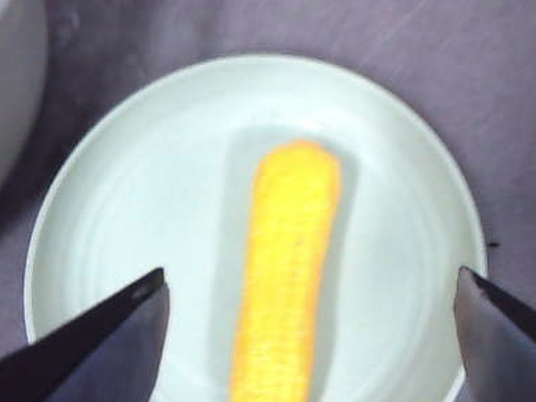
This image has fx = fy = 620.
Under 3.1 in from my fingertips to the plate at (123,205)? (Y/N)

N

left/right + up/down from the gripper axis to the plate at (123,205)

3.6 in to the left / 2.2 in down

